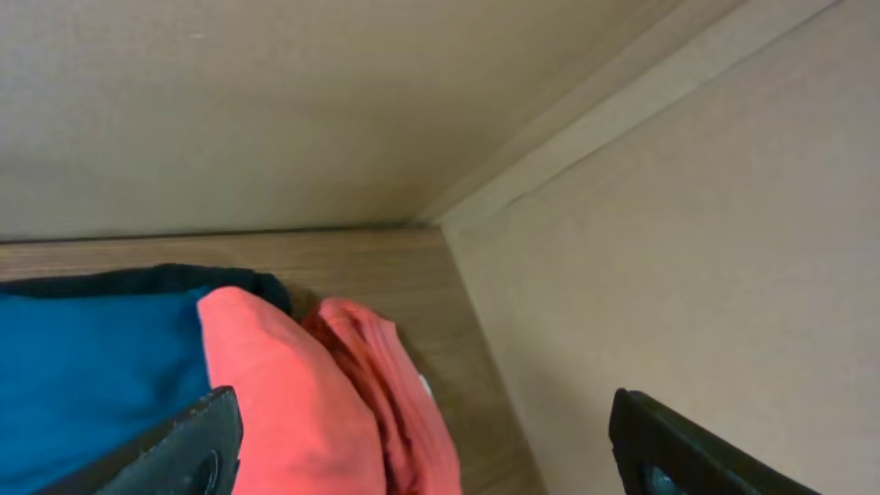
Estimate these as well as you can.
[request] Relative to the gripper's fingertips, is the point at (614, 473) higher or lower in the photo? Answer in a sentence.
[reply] In the photo, the point at (614, 473) appears lower than the gripper's fingertips.
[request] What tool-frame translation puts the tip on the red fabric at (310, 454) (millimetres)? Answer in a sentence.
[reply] Seen from the gripper's frame, the fingertips reach the red fabric at (310, 454) by moving 60 mm to the left, 105 mm down and 77 mm forward.
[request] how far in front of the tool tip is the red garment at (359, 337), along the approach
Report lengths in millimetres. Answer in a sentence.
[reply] The approach-axis offset between the TCP and the red garment at (359, 337) is 224 mm.
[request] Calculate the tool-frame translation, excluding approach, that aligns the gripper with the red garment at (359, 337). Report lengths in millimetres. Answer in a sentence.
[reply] In the tool frame, pointing the fingers straight at the red garment at (359, 337) calls for a shift of 63 mm to the left and 145 mm down.
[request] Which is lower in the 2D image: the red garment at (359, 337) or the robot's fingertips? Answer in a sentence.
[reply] The robot's fingertips are lower in the 2D image.
